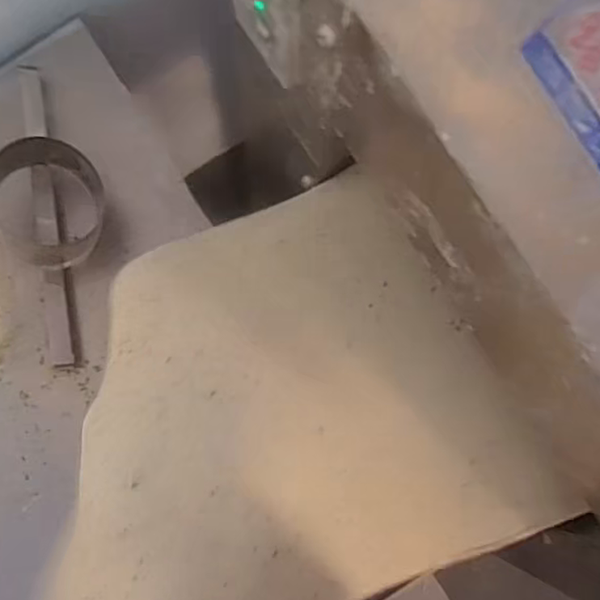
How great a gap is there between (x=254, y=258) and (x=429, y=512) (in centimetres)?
25.2

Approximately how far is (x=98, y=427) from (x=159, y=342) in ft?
0.246

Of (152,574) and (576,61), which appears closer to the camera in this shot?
(576,61)

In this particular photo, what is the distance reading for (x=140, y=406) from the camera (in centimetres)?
39.8

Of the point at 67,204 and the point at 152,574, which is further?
the point at 67,204

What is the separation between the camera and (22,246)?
58.7cm

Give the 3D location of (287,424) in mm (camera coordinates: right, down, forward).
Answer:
(-10, 92, 421)

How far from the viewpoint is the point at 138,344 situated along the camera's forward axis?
0.429 m

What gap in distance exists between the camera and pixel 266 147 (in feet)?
2.461

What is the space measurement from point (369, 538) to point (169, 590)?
0.533 feet

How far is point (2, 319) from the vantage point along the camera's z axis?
592mm

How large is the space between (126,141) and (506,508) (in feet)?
1.782

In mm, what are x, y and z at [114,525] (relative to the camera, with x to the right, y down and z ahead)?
(-123, 150, 369)

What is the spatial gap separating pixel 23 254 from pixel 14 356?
0.335 ft

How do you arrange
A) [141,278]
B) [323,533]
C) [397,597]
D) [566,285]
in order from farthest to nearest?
1. [397,597]
2. [141,278]
3. [323,533]
4. [566,285]

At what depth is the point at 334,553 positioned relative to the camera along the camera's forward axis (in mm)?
424

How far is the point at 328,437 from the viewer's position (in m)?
0.435

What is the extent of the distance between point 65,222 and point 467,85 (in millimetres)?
429

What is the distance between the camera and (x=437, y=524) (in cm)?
45.1

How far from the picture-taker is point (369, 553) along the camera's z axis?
1.432 feet

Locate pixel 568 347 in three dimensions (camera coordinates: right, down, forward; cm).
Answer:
(13.4, 2.7, 31.4)

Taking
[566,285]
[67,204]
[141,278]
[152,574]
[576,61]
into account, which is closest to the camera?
[576,61]

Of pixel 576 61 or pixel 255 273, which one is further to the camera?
pixel 255 273
